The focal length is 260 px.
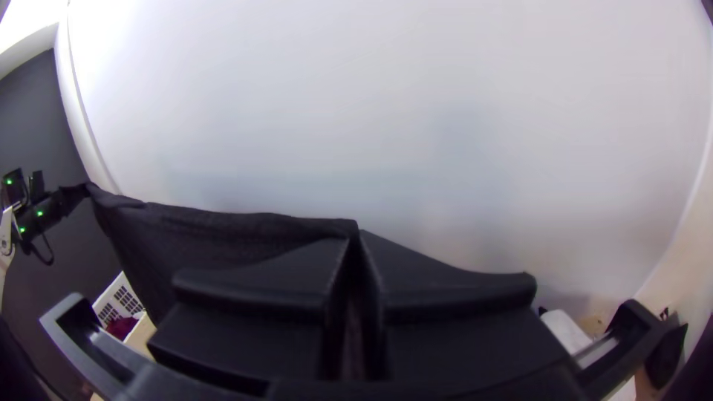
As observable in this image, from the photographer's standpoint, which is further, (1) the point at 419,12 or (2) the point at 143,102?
(2) the point at 143,102

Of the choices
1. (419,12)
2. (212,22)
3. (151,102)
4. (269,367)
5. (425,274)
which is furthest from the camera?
(151,102)

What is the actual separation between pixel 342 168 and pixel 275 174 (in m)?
0.12

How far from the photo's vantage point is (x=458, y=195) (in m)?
0.35

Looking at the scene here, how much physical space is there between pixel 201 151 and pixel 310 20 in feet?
1.13

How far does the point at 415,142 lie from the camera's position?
32.7 centimetres

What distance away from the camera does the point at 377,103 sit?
1.029 ft

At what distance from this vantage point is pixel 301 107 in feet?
1.13

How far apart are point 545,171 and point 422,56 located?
0.764ft

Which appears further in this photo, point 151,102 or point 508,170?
point 151,102

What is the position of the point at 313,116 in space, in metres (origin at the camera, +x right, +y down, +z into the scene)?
(-0.061, -0.074, 0.347)

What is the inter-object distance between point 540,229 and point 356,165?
0.33 m

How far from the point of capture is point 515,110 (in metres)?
0.27

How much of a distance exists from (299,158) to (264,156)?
7.0 cm

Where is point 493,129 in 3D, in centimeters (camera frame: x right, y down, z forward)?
(17.2, -5.1, 28.7)

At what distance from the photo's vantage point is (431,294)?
3.8 centimetres

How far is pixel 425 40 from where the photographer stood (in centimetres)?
25.8

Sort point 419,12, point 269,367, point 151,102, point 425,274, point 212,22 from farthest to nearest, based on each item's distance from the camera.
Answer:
point 151,102 > point 212,22 > point 419,12 > point 425,274 > point 269,367

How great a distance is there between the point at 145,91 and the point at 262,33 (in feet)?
1.22

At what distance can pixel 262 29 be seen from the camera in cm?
29.4

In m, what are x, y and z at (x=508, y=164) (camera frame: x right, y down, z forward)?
(0.205, -0.008, 0.303)

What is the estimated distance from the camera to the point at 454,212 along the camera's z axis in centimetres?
36.6

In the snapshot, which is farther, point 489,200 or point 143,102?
point 143,102
